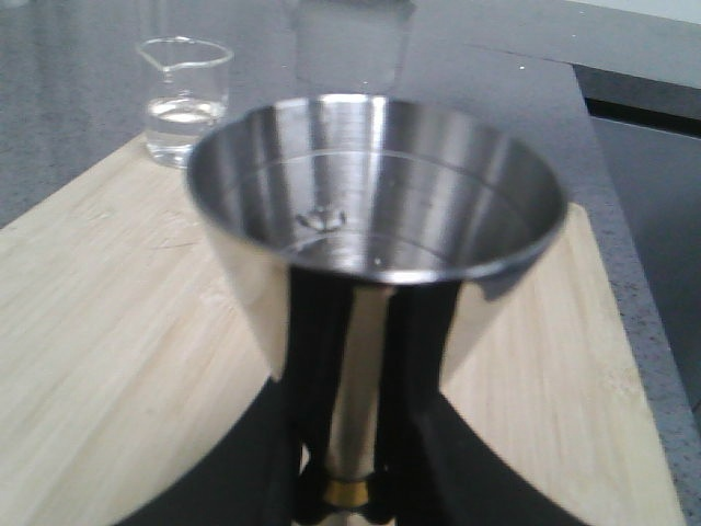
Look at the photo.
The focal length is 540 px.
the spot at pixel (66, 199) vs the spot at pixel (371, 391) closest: spot at pixel (371, 391)
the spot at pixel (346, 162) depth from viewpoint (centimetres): 10.9
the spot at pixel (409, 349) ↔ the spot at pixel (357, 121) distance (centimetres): 5.6
